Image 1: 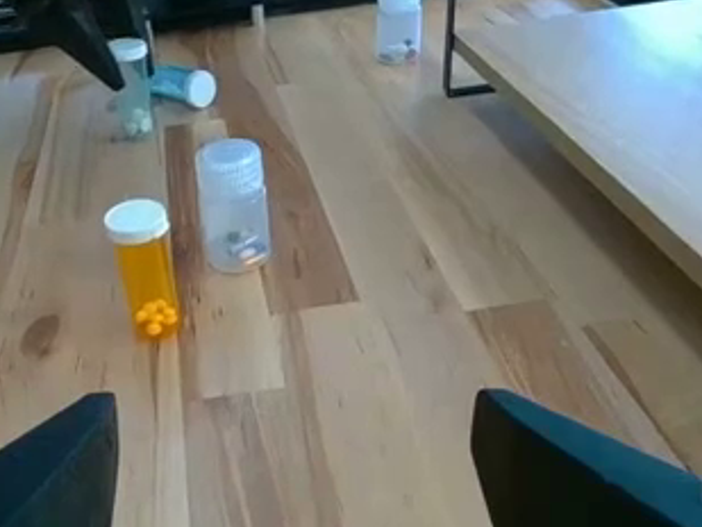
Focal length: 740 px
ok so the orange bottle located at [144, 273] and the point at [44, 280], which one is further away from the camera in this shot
The point at [44, 280] is more distant.
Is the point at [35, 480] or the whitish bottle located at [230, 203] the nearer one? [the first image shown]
The point at [35, 480] is in front.
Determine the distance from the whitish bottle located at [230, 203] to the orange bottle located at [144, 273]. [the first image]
I get 62 millimetres.
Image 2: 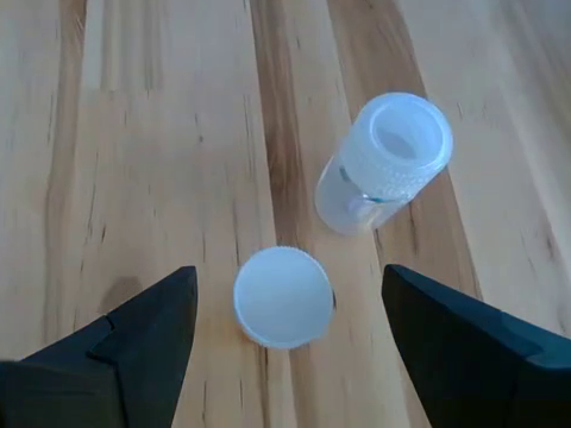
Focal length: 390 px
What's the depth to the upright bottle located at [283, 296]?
100 millimetres or so.
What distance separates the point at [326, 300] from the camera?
I'd estimate 102 millimetres.
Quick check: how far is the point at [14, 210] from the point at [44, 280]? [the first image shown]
About 86 millimetres apart.
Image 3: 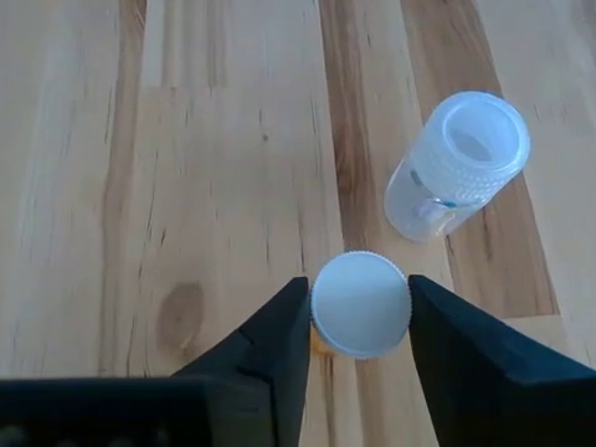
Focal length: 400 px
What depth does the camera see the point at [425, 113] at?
Around 191 millimetres.
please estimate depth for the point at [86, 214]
It's 171 millimetres away.
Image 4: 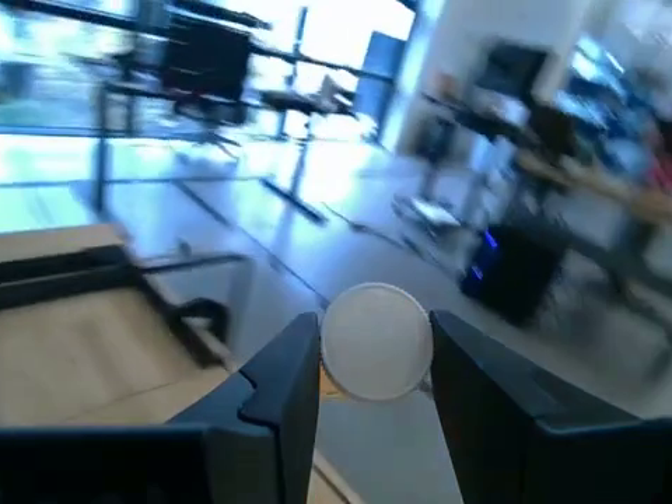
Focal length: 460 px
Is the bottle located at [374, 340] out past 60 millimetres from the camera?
Yes
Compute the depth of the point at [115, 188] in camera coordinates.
Looks like 2955 millimetres.
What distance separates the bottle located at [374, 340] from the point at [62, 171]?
~3348 millimetres
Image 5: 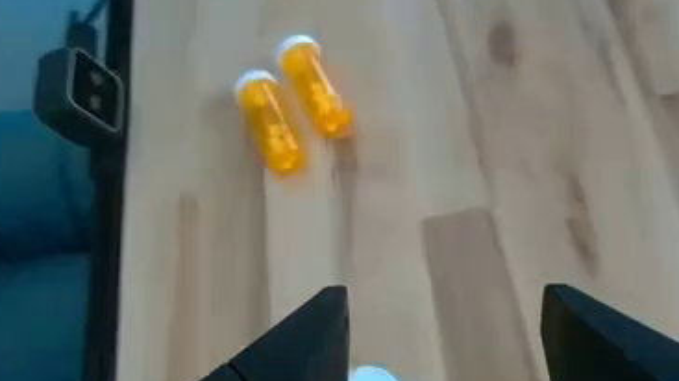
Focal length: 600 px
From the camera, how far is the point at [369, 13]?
Its depth is about 395 millimetres.
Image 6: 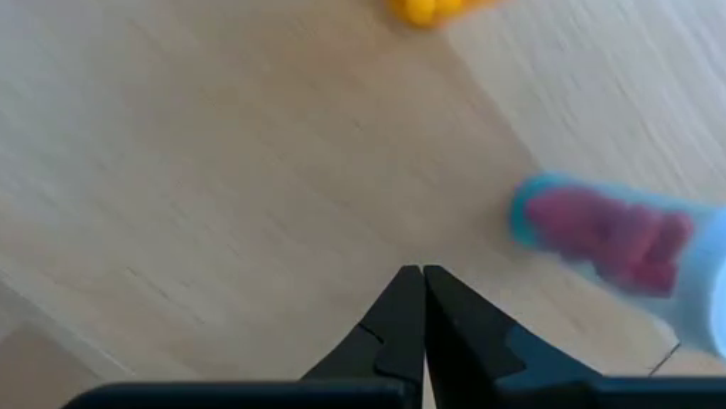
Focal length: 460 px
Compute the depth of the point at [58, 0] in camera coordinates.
Roughly 95 millimetres from the viewpoint.
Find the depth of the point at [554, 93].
Around 123 millimetres.
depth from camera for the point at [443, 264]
126 millimetres from the camera.
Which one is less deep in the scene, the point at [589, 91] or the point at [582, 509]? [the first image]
It looks like the point at [582, 509] is nearer.
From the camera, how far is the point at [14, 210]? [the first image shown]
430 millimetres from the camera.
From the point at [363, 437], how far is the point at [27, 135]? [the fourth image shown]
3090 millimetres or so.
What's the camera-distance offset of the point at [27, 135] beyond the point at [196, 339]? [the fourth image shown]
The gap is 2598 millimetres.
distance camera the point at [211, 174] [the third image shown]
It's about 178 millimetres away.
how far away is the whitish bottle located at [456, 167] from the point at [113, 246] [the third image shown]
I'd say 133 millimetres.
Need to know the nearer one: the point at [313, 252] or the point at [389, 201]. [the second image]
It's the point at [389, 201].
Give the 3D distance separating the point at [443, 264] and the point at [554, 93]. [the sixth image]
Approximately 56 millimetres.
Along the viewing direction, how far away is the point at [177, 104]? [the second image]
It's 186 millimetres away.
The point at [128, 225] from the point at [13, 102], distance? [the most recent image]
It's about 33 millimetres.
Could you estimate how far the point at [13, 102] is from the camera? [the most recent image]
Maybe 97 millimetres.
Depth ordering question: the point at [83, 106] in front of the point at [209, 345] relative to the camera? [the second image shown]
No
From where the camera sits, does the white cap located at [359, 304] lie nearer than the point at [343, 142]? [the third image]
Yes
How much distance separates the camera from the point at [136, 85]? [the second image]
Roughly 186 millimetres from the viewpoint.
